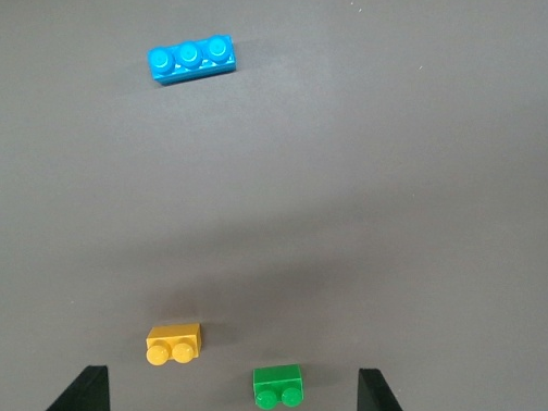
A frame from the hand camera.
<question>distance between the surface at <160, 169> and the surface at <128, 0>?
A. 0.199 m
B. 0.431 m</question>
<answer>A.</answer>
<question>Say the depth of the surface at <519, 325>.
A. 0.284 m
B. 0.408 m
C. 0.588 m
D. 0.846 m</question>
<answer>C.</answer>
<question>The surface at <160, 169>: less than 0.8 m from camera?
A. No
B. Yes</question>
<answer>B.</answer>
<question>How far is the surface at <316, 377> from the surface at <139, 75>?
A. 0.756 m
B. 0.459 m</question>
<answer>B.</answer>
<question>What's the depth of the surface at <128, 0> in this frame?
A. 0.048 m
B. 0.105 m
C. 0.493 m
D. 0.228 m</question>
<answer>C.</answer>
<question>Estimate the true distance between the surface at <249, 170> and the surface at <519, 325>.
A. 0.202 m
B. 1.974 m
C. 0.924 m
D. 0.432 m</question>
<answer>D.</answer>
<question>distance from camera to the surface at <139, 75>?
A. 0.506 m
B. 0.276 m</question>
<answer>A.</answer>
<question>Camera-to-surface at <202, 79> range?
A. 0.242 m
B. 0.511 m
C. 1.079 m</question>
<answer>B.</answer>
